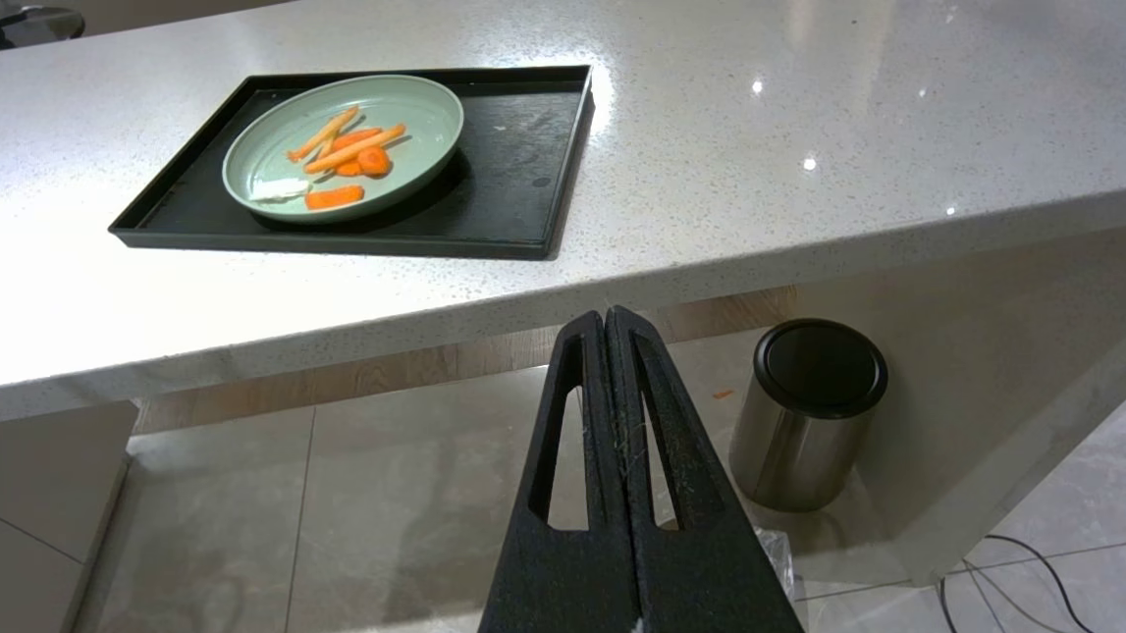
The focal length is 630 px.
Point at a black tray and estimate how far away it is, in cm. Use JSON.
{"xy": [485, 212], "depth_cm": 47.4}
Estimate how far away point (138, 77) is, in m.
0.694
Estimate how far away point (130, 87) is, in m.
0.677
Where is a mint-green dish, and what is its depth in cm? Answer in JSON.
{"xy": [398, 99], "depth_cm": 57.0}
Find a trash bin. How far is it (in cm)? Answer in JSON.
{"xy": [821, 371], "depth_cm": 102.5}
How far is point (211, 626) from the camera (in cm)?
116.7
